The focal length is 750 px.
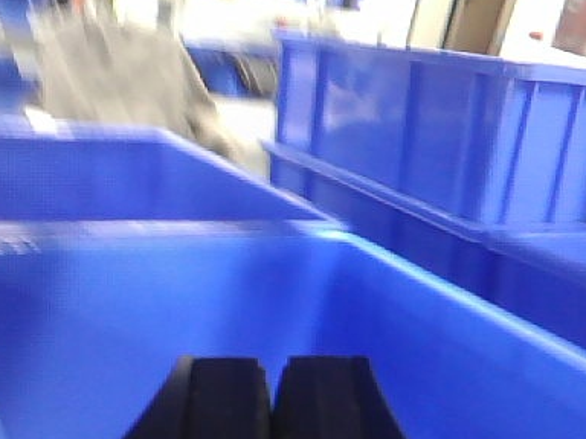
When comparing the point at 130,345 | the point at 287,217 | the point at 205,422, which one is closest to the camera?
the point at 205,422

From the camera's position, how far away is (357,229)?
2.830 feet

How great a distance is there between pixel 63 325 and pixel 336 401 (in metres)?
0.42

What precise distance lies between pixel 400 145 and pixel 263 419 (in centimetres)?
72.0

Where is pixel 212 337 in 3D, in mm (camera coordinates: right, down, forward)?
(-59, 87, 558)

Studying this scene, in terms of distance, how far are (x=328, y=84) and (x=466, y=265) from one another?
30.9 cm

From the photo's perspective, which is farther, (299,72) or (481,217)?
(299,72)

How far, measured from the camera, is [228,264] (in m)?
0.54

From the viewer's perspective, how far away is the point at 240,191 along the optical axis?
75.7 centimetres

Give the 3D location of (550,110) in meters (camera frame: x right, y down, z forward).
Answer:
(0.238, -0.102, 0.710)

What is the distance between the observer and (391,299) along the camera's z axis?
52.1cm

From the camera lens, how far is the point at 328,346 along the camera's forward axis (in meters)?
0.59

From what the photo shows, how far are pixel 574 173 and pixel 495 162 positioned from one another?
0.10m

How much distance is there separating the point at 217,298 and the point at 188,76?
1474mm

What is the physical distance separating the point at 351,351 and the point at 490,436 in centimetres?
14.2

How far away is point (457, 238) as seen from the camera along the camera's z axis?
0.72 m

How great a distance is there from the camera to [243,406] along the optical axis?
10.3 centimetres

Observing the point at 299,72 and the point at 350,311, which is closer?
the point at 350,311

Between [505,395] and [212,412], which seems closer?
[212,412]

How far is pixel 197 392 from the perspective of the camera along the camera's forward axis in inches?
4.16

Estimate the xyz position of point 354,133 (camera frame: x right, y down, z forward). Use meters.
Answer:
(0.072, -0.100, 0.875)

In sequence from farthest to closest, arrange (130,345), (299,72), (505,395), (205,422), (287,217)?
1. (299,72)
2. (287,217)
3. (130,345)
4. (505,395)
5. (205,422)

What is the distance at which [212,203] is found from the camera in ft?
2.66
